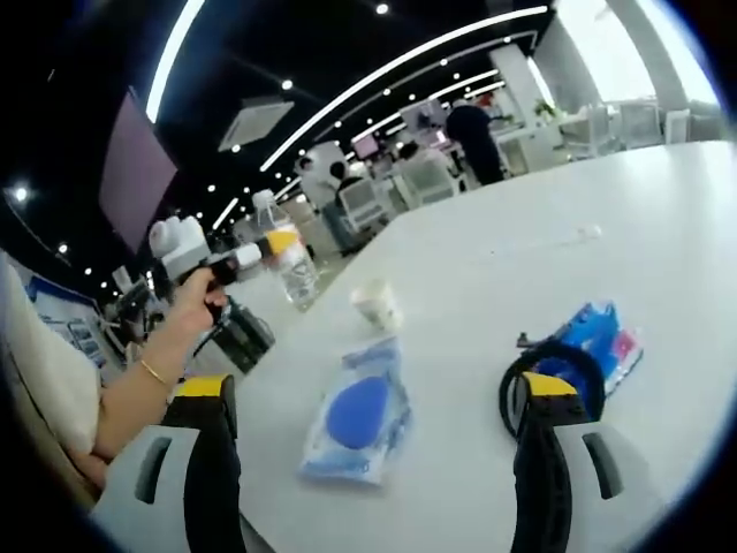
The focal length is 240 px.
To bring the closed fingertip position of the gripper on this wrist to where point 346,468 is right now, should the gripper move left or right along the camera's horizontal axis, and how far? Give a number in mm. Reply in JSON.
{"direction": "left", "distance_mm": 39}

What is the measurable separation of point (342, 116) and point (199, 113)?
134.33 inches

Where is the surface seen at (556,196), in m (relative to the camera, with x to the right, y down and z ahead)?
(0.492, -0.203, 0.501)

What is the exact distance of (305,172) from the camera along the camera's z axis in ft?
11.299

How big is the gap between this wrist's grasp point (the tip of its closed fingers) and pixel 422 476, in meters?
0.147

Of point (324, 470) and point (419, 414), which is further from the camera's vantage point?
point (419, 414)

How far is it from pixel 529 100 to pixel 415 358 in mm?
5510

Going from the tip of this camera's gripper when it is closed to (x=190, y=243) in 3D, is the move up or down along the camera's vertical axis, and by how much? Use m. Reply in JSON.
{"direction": "up", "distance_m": 0.088}

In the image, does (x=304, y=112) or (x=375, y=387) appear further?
(x=304, y=112)

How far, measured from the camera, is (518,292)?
32.0cm

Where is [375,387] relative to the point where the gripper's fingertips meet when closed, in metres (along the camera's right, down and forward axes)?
(-0.009, 0.096, 0.166)

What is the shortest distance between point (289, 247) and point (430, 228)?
0.546m

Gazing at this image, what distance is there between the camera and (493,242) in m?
0.484

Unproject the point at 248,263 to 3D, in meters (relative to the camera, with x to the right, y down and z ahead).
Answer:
(-0.148, -0.010, 0.260)

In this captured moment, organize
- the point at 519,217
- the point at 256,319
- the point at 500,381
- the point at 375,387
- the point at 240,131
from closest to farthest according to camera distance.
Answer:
the point at 500,381, the point at 375,387, the point at 519,217, the point at 256,319, the point at 240,131

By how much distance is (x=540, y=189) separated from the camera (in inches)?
23.13

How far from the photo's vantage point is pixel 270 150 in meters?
4.152

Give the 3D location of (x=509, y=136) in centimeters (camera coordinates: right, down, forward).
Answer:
(160.6, -160.3, 225.0)

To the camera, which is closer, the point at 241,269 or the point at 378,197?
the point at 241,269

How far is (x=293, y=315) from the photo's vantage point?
2112mm

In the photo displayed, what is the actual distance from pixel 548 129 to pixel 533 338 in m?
3.049

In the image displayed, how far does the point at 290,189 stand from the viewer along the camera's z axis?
189.48 inches

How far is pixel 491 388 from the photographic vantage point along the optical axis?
8.62 inches

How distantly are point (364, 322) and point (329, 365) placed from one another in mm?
114

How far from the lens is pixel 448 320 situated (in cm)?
35.6

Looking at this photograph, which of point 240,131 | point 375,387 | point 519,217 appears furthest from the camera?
point 240,131

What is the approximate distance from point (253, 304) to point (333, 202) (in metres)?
2.099
